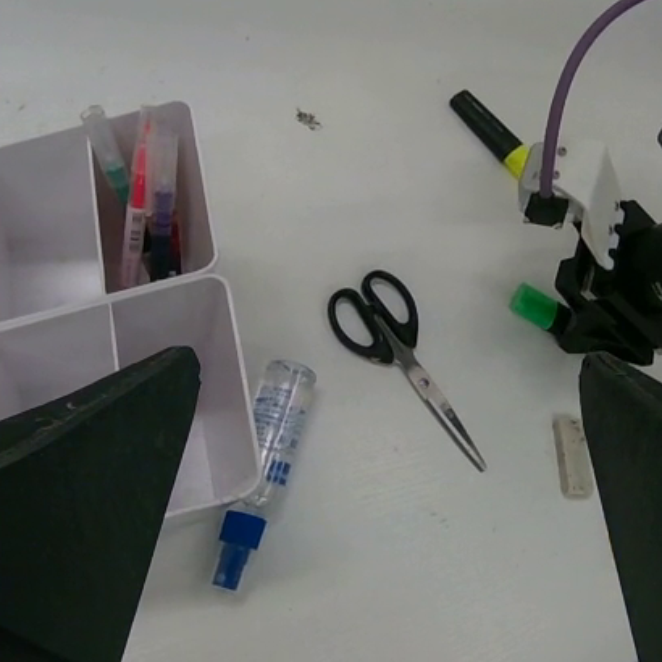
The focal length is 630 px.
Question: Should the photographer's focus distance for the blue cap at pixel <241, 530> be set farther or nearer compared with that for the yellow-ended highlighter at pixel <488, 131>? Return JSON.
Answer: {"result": "nearer"}

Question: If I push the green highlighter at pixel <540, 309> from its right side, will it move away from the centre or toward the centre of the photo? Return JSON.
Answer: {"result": "toward the centre"}

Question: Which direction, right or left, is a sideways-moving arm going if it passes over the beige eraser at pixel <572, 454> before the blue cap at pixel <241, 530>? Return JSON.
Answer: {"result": "left"}

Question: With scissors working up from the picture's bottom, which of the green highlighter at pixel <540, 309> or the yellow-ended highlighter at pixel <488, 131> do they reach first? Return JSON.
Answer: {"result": "the green highlighter"}

